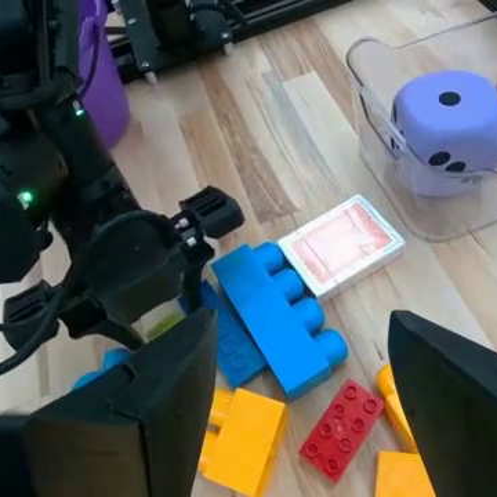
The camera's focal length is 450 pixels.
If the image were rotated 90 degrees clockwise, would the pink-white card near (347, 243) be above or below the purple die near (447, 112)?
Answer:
Above
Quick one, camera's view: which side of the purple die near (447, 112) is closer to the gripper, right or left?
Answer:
Left
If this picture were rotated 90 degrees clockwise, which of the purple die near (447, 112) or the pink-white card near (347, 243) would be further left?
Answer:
The pink-white card
